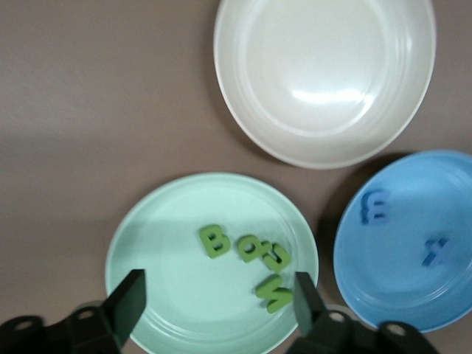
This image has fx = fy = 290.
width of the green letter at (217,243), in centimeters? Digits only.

2.3

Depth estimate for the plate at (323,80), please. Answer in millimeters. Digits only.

264

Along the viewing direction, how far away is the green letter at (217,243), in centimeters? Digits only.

27.9

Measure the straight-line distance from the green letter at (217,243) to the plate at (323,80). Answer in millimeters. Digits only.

184

